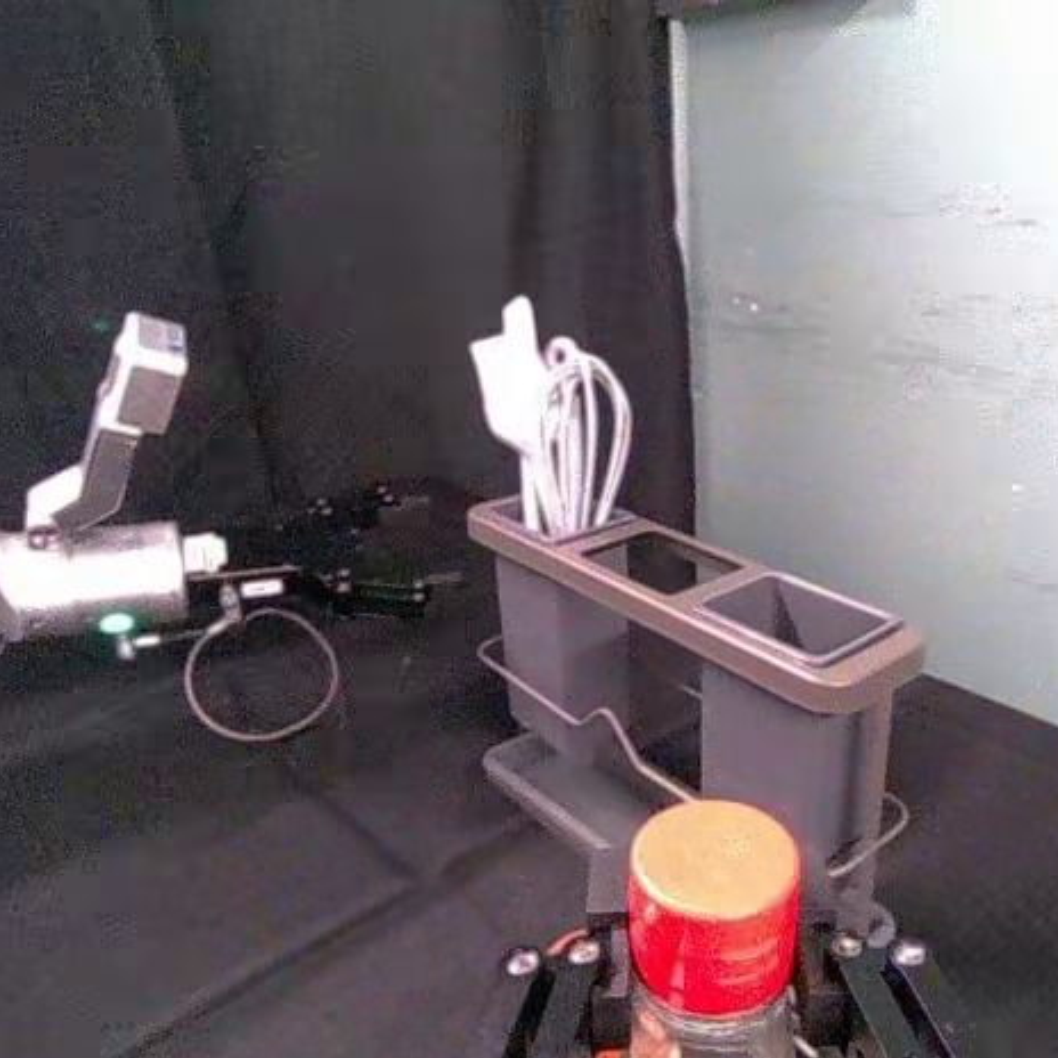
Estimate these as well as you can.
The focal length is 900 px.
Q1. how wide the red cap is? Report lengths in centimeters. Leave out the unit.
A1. 2

